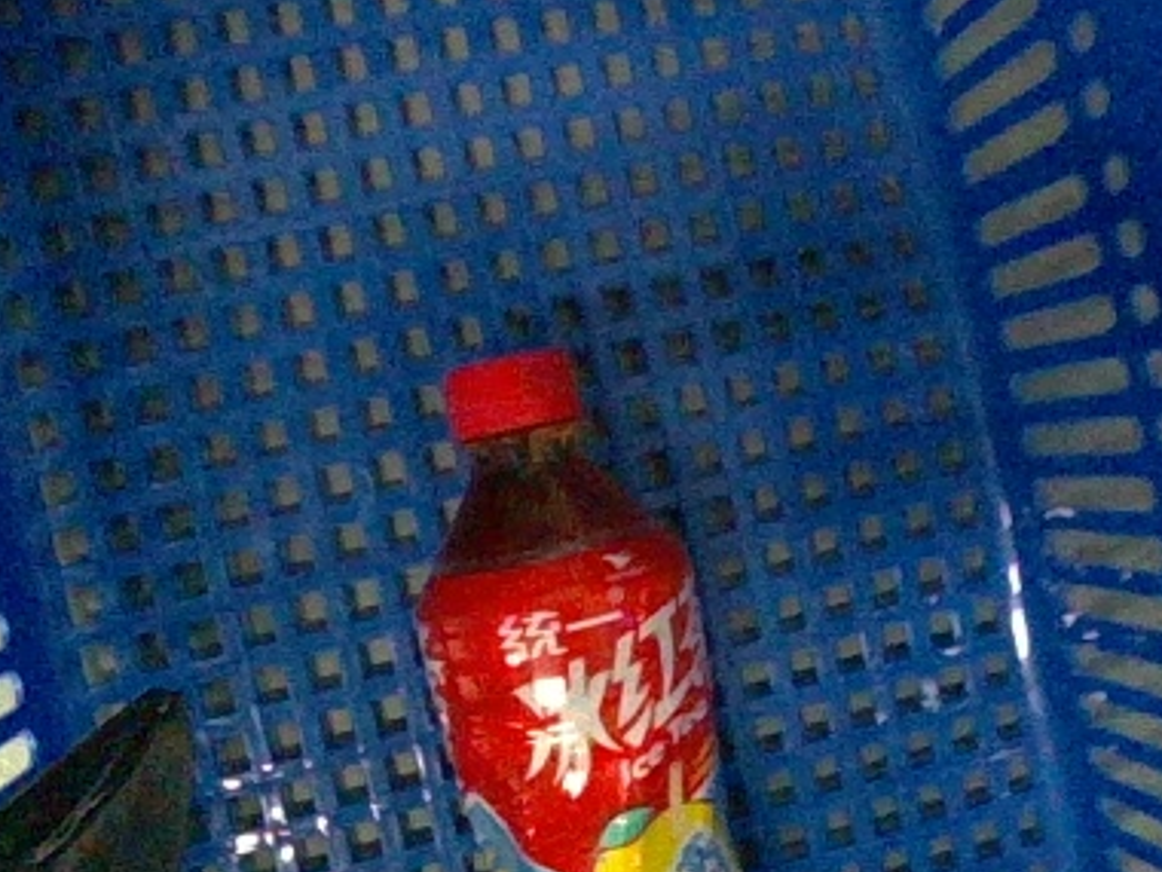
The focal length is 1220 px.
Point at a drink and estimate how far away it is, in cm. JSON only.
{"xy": [558, 616], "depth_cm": 25.8}
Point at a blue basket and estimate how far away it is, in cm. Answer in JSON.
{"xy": [1004, 130], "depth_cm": 31.1}
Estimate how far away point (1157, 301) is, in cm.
27.4
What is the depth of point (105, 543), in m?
0.32
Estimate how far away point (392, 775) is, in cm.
32.0
